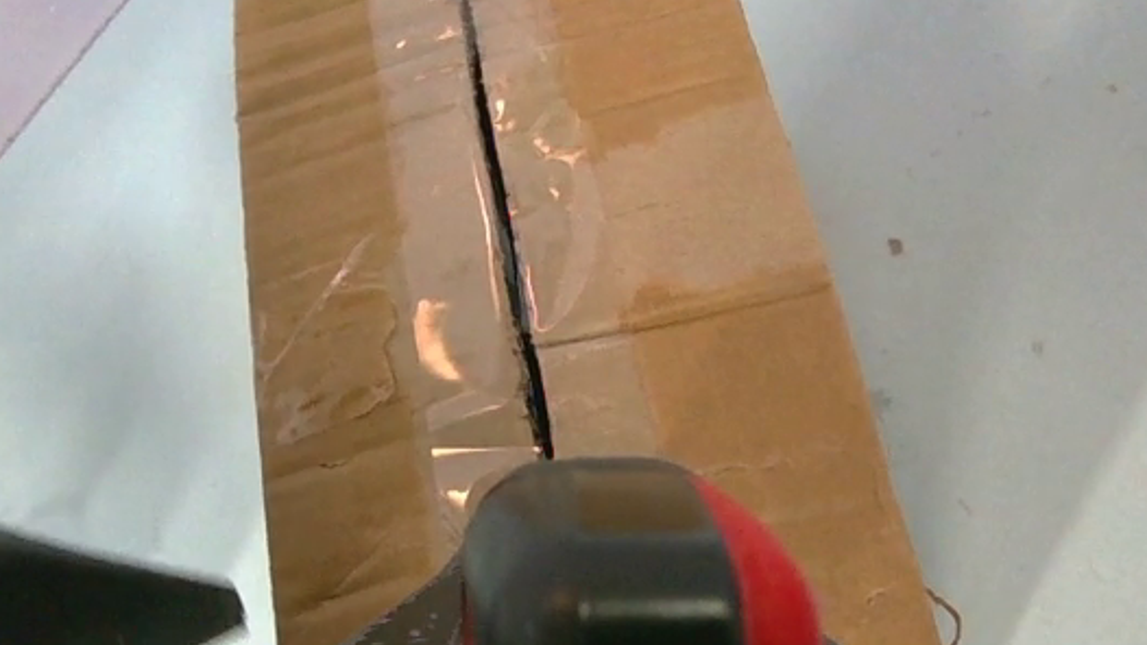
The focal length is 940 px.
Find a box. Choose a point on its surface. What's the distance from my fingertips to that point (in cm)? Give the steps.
Where the fingertips would meet: at (594, 530), depth ≈ 14.9 cm
Box: at (511, 127), depth ≈ 22.5 cm
Ahead = object depth - fingertip depth = 22.5 - 14.9 = 7.6 cm
Right of the fingertips ≈ -2.0 cm
Down from the fingertips ≈ -8.8 cm
Distance = √(ahead² + right² + down²) = √(7.6² + (-2.0)² + (-8.8)²) = 11.8 cm
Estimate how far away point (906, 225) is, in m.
0.427
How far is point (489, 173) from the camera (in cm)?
22.5
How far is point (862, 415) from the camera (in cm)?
19.4
